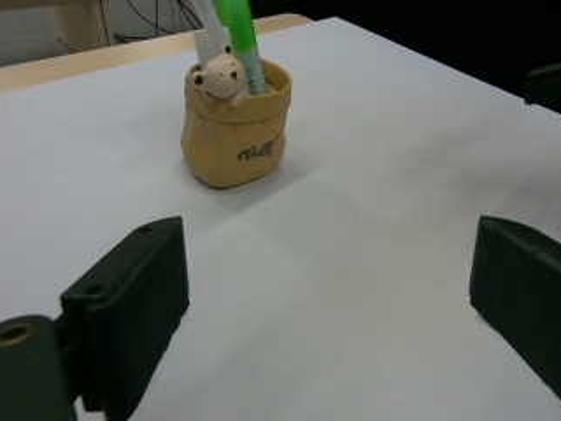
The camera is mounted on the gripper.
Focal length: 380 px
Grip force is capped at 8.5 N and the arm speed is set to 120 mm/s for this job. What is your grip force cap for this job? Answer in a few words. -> 8.5 N
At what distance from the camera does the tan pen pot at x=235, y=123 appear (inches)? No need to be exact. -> I'd estimate 10 in.
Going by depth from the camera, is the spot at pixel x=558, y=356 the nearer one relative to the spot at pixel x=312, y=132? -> yep
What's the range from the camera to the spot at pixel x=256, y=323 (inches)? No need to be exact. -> I'd estimate 9 in.
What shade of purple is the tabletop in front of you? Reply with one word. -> White
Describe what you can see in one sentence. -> A small tan pot with a little animal figure on its rim holds some pens on a white table, with dark gripper fingers at the sides of the view.
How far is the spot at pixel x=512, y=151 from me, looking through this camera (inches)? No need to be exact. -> Its depth is about 16 in.
